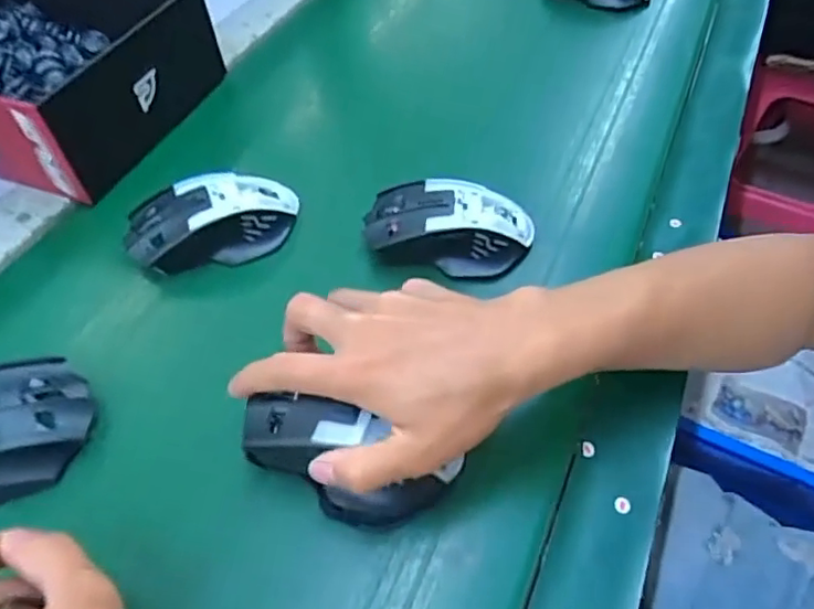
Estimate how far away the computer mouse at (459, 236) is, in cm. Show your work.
Edge pixels: (369, 210), (532, 247)
Physical size ≈ 11.7 cm
Apparent size = √((532 − 369)² + (247 − 210)²) = 167 px
Focal length ≈ 650 px
Distance = focal length × physical size ÷ apparent size = 650 × 11.7 ÷ 167 = 45.5 cm
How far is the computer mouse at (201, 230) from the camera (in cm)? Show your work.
Edge pixels: (124, 234), (300, 210)
Physical size ≈ 12.5 cm
Apparent size = √((300 − 124)² + (234 − 210)²) = 178 px
Distance = focal length × physical size ÷ apparent size = 650 × 12.5 ÷ 178 = 45.6 cm
